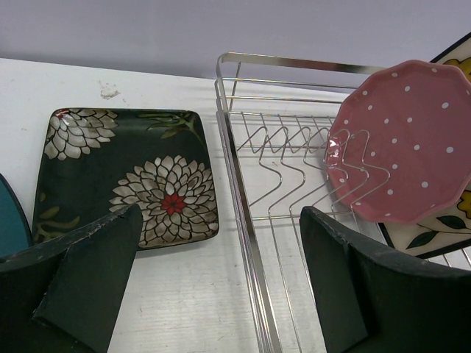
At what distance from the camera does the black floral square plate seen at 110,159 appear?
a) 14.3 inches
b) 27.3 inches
a) 14.3 inches
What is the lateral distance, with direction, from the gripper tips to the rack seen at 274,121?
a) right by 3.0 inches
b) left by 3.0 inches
a) right by 3.0 inches
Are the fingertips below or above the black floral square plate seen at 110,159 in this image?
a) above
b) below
b) below
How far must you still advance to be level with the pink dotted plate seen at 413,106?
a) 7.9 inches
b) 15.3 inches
a) 7.9 inches
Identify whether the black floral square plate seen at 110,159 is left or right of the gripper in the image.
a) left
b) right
a) left
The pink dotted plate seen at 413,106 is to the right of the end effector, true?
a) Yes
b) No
a) Yes
